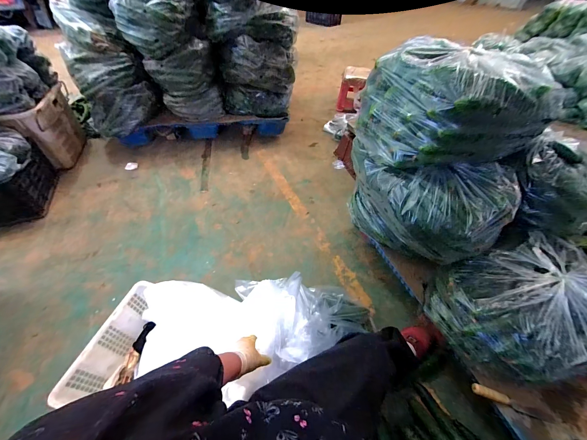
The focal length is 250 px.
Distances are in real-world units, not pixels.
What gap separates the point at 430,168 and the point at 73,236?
148.5 cm

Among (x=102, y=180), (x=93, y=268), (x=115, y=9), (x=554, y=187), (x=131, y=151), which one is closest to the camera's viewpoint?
(x=554, y=187)

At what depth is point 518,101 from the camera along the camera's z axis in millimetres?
535

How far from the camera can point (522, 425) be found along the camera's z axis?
2.031 feet

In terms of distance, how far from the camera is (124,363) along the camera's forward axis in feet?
2.64

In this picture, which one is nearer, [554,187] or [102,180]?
[554,187]

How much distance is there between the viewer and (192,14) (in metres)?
1.29

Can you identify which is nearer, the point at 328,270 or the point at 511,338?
the point at 511,338

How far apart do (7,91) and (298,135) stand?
5.138 ft

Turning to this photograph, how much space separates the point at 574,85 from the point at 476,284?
2265 mm

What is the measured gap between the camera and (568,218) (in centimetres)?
74.8

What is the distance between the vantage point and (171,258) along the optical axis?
1.06 metres

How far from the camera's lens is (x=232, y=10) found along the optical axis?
52.54 inches

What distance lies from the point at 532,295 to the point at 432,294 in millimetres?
229

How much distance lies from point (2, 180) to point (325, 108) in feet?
6.96

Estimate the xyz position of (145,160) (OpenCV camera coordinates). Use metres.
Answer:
(-0.959, -0.386, 1.606)

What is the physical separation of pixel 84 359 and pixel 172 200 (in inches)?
32.31

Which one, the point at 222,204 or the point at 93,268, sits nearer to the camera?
the point at 93,268

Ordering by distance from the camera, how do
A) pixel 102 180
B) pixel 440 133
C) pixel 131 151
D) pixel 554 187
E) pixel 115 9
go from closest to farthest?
pixel 440 133 < pixel 554 187 < pixel 115 9 < pixel 102 180 < pixel 131 151

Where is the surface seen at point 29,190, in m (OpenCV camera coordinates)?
(-1.309, -0.144, 1.227)

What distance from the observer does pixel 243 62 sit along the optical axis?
4.820 ft

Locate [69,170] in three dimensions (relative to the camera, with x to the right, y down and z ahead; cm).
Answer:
(-132.8, -29.2, 147.2)

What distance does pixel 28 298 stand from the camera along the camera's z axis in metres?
0.93
